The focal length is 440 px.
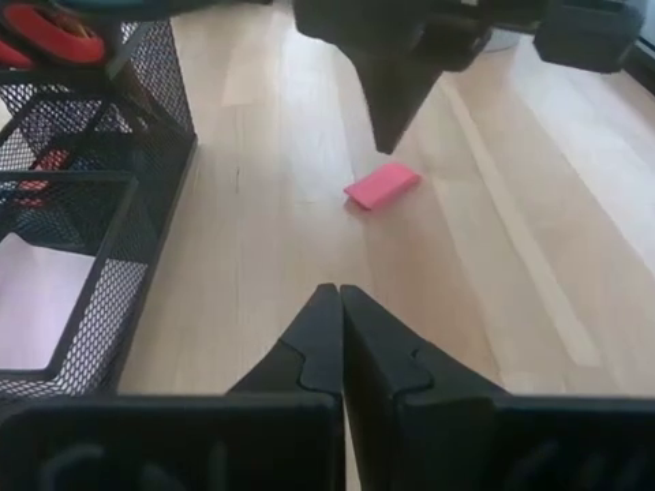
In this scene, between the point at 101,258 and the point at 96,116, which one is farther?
the point at 96,116

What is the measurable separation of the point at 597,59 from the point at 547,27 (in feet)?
0.073

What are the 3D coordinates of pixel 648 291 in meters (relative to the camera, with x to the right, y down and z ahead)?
(0.156, 0.022, 0.229)

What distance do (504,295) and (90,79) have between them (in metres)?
0.211

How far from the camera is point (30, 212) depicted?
219mm

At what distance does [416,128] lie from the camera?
328 millimetres

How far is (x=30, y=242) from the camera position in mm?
220

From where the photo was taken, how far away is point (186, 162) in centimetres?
29.1

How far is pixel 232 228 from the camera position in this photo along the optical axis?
25.4cm

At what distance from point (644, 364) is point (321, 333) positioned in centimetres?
18.5

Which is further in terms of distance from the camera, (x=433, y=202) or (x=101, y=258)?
(x=433, y=202)

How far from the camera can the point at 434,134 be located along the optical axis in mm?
322

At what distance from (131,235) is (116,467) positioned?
7.09 inches

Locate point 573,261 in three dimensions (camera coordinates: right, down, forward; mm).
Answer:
(128, 8, 242)

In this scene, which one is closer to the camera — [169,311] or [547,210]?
[169,311]

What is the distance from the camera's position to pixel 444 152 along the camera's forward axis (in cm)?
30.8

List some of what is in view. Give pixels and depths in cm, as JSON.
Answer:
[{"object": "pink sticky-note block", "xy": [8, 307], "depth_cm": 19.3}, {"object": "eraser", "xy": [384, 184], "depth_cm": 28.0}]

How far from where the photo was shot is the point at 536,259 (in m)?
0.242
